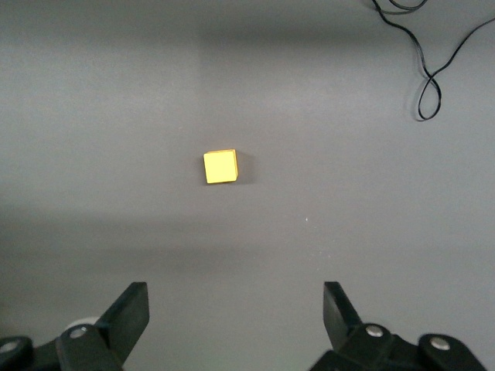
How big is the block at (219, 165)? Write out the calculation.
Actual size ~ 5.2 cm
Edges: (205, 167), (236, 164)
Size in pixels = sqrt((236 - 205)**2 + (167 - 164)**2) = 31 px
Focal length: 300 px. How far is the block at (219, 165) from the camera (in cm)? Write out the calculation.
Distance from the camera = focal length * actual size / size in pixels = 300 * 5.2 / 31 = 50.3 cm
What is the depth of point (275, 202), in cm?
55.9
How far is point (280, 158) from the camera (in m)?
0.545
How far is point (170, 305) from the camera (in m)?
0.596
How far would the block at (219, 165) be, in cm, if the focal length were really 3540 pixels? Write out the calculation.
Distance from the camera = focal length * actual size / size in pixels = 3540 * 5.2 / 31 = 593.8 cm
